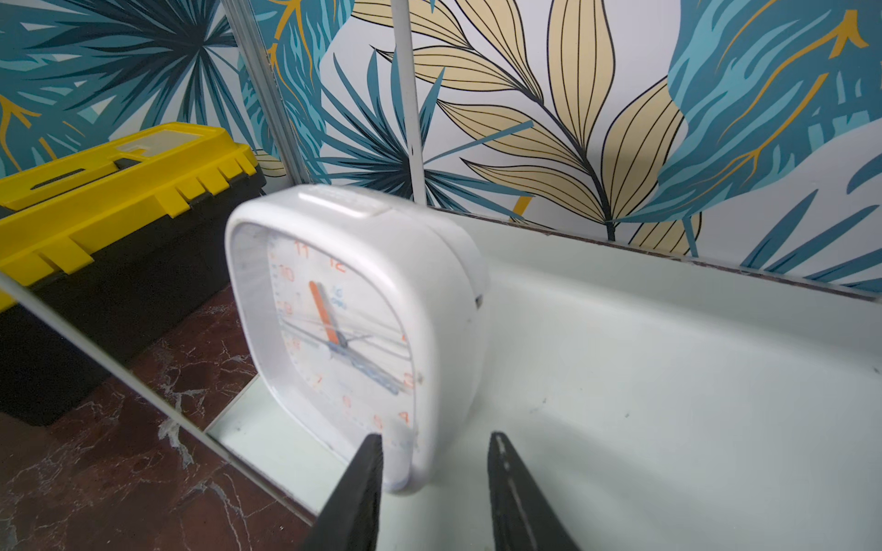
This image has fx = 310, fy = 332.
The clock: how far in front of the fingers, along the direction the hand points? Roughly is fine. 21 mm or so.
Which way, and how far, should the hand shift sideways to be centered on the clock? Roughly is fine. I'd say 30 mm left.
